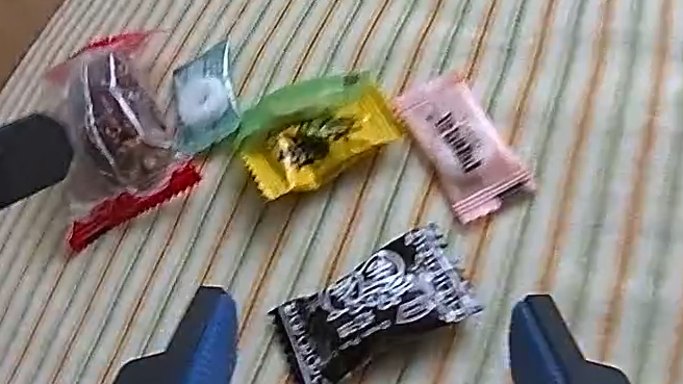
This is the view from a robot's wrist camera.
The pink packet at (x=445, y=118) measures 21 millimetres across.
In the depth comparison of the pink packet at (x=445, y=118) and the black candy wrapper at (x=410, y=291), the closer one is the black candy wrapper.
